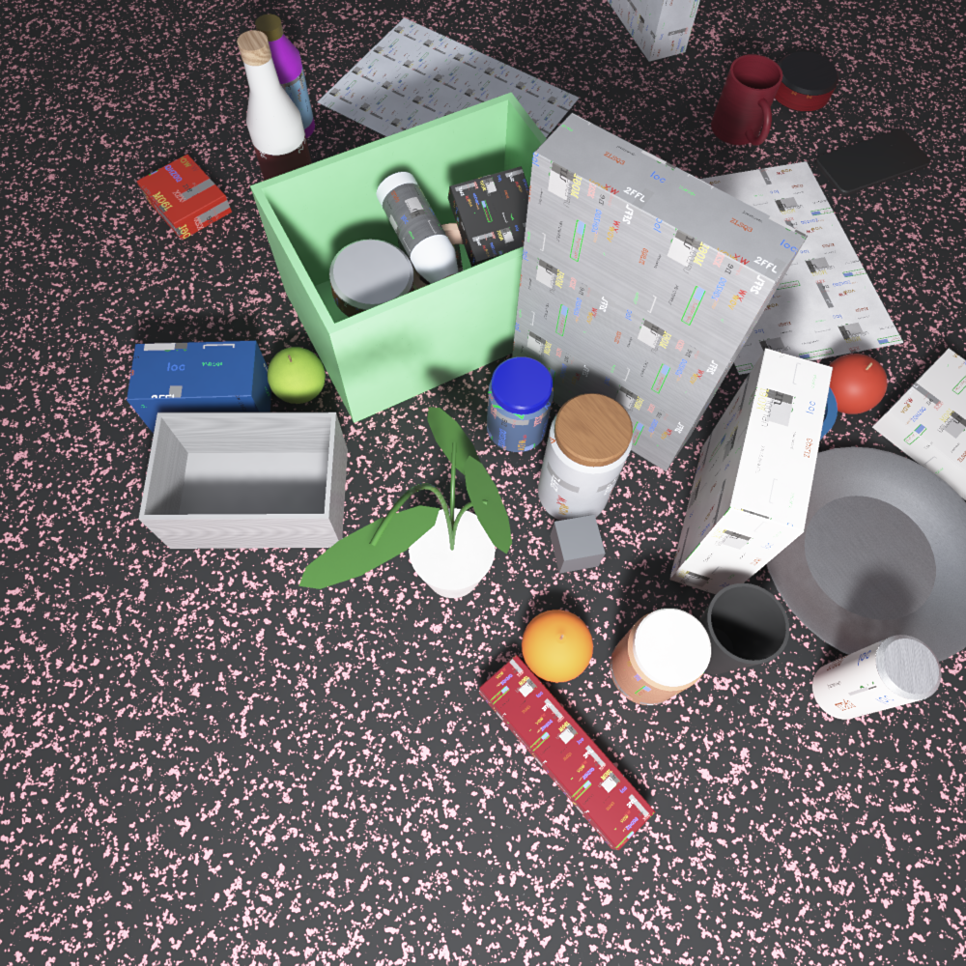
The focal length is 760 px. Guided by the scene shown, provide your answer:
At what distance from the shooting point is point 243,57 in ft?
2.528

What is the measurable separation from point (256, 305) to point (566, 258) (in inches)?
16.80

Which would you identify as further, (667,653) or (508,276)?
(508,276)

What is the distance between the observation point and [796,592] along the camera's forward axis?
77.1 centimetres

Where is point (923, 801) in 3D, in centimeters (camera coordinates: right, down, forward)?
(40.7, 29.5, 70.8)

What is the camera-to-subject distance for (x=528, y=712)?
2.290 feet

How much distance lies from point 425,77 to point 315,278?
1.263ft

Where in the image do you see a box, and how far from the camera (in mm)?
(491, 213), 779 mm

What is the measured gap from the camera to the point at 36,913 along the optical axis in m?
0.656

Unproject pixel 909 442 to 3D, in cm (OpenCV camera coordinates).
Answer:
(46.9, -4.4, 84.1)

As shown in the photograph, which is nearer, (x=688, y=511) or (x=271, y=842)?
(x=271, y=842)

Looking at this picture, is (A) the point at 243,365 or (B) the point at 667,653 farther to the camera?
(A) the point at 243,365

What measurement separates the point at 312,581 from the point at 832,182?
0.927m

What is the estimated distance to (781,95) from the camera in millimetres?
1061

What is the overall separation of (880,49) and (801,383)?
0.786 metres

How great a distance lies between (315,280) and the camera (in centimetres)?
91.8

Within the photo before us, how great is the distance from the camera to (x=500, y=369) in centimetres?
77.2

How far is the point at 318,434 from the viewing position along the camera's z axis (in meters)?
0.796
